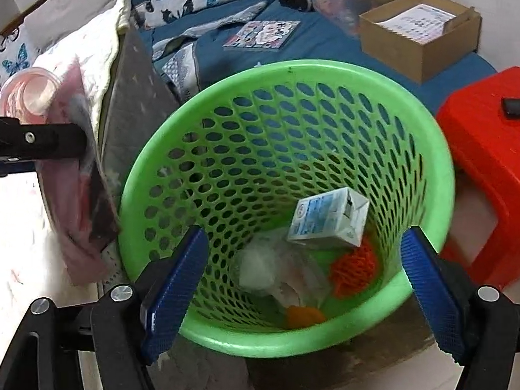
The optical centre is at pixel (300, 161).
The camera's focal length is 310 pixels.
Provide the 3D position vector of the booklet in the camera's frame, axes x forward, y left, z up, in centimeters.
(94.9, 13.8, 37.1)

